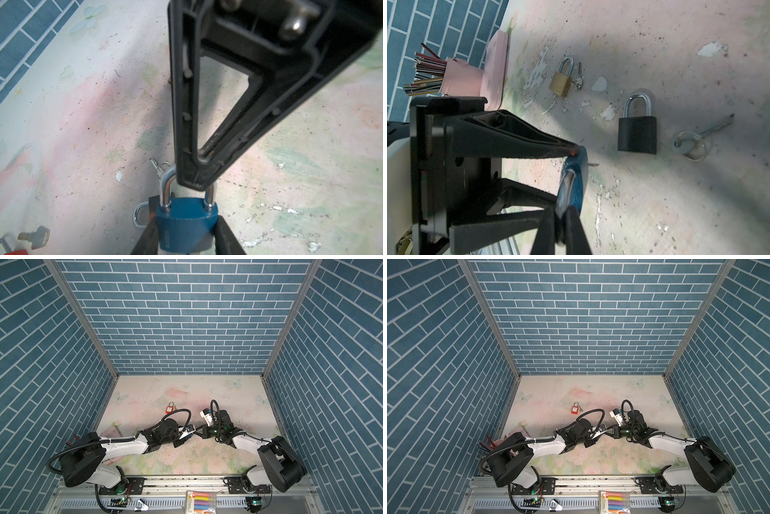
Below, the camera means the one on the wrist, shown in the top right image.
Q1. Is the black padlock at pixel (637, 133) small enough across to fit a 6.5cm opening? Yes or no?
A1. yes

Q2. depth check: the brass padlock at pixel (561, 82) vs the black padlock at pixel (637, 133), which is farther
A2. the brass padlock

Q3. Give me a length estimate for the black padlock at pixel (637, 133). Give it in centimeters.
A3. 5.0cm

